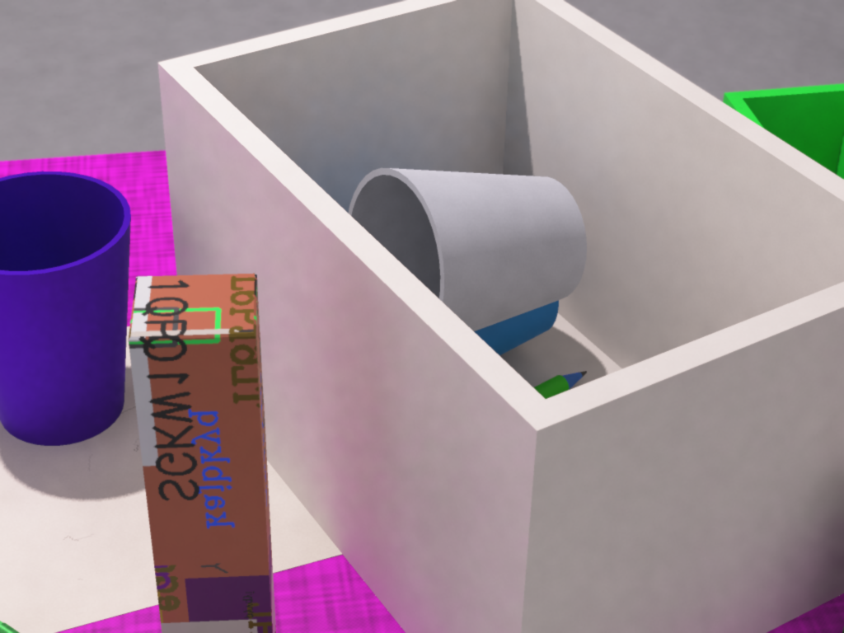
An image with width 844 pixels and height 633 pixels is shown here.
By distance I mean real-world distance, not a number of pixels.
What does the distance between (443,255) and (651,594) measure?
0.532 feet

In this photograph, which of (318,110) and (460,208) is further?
(318,110)

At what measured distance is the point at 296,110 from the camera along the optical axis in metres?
0.766

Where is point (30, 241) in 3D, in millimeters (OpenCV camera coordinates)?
(-191, -37, 775)

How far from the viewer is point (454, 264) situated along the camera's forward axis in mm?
665

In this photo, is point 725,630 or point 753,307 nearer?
point 725,630

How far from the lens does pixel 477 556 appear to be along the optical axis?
59.0cm

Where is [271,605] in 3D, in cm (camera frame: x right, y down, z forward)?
(-5.8, 11.1, 61.3)

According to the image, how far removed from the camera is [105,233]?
2.508 feet

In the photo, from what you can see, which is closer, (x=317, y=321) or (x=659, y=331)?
(x=317, y=321)

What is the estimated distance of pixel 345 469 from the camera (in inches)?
26.68

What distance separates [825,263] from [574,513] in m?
0.178

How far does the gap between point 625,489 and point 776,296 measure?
0.549ft

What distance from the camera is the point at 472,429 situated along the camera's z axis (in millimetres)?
561

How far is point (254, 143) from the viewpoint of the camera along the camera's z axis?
26.30 inches

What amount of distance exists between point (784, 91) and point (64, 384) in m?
0.432

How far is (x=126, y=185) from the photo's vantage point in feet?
3.156
